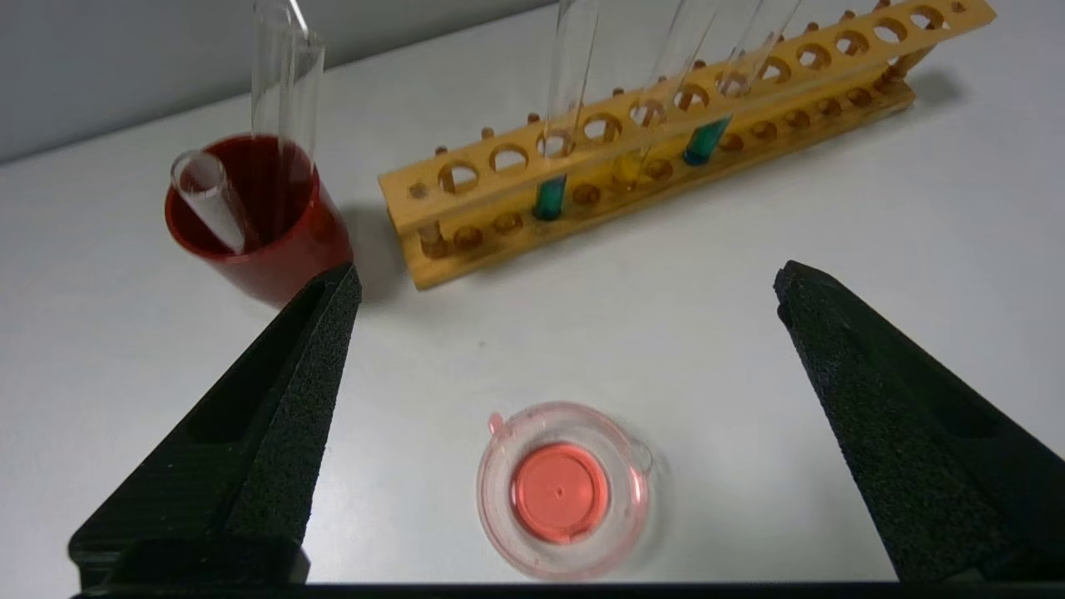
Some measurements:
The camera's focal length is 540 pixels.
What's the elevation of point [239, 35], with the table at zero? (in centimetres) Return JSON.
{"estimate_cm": 4.4}
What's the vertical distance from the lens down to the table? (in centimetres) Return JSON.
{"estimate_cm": 33.4}
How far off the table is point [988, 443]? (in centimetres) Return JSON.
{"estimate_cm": 26.0}
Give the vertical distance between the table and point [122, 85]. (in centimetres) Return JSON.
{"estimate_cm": 3.2}
